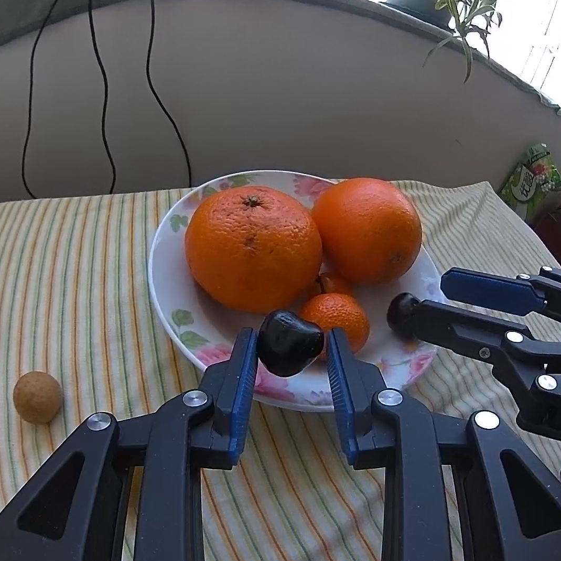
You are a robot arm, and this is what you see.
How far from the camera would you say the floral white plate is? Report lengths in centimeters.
about 17.4 centimeters
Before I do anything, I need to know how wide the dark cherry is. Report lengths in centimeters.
about 2.4 centimeters
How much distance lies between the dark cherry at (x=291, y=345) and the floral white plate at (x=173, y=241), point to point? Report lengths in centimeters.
about 9.9 centimeters
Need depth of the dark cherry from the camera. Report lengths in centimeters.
about 11.2 centimeters
